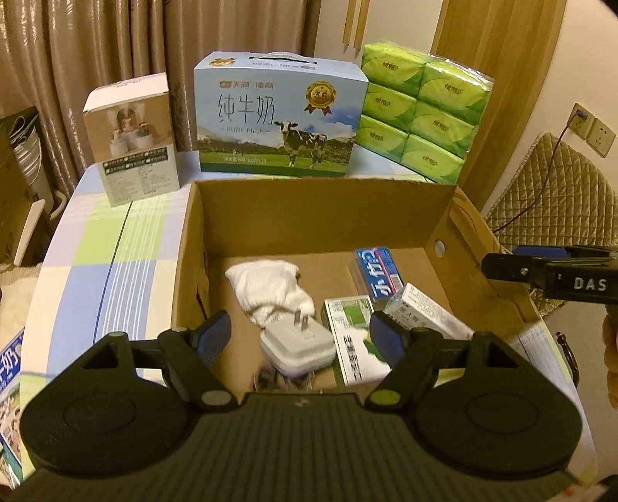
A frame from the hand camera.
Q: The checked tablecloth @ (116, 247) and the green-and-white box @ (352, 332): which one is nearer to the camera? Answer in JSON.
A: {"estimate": "green-and-white box"}
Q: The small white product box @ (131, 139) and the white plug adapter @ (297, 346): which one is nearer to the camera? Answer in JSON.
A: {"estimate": "white plug adapter"}
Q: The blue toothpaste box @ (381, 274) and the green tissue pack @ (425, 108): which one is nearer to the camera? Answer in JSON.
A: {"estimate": "blue toothpaste box"}
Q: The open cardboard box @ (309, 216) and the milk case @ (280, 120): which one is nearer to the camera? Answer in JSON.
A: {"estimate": "open cardboard box"}
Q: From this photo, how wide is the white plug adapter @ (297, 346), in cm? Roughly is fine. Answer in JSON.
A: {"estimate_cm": 7}
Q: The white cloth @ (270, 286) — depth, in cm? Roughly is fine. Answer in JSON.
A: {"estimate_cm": 31}
